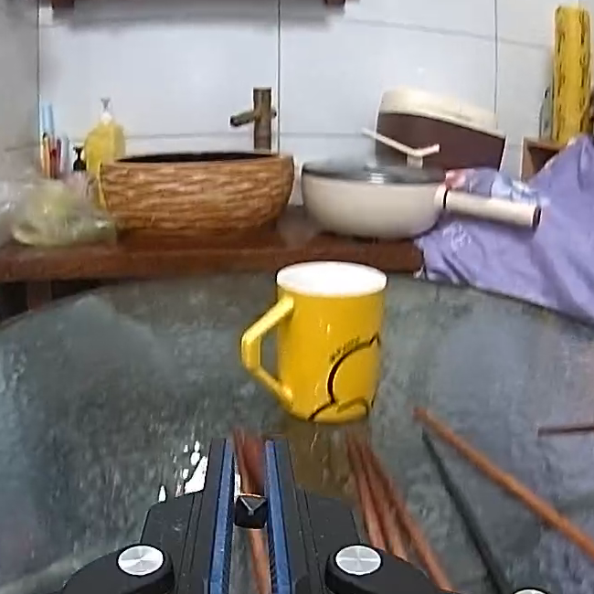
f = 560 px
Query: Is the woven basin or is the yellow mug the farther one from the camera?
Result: The woven basin
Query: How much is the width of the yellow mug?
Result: Around 4.1 inches
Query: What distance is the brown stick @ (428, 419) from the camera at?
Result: Around 16.7 inches
